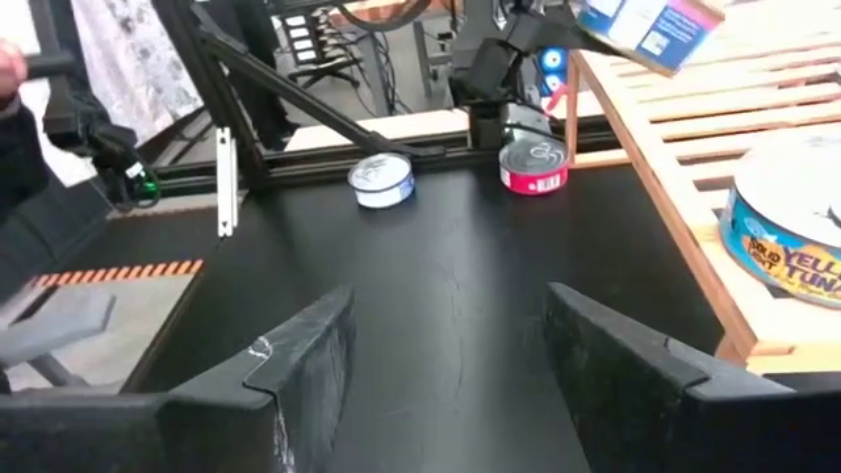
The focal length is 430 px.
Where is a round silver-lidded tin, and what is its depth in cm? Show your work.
Location: (381, 178)
Endpoints: (354, 190), (410, 171)
Size in the image = sqrt((410 - 354)^2 + (190 - 171)^2) = 59 px
Physical size ≈ 7.8 cm
Distance from the camera = focal length * physical size / size in the image = 430 * 7.8 / 59 = 56.8 cm
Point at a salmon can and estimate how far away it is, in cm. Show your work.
Location: (532, 158)
Endpoints: (501, 166), (568, 166)
Size in the image = 568 - 501 = 67 px
Physical size ≈ 8.3 cm
Distance from the camera = focal length * physical size / size in the image = 430 * 8.3 / 67 = 53.3 cm
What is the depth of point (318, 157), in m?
0.681
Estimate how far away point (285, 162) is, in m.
0.689
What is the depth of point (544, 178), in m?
0.528
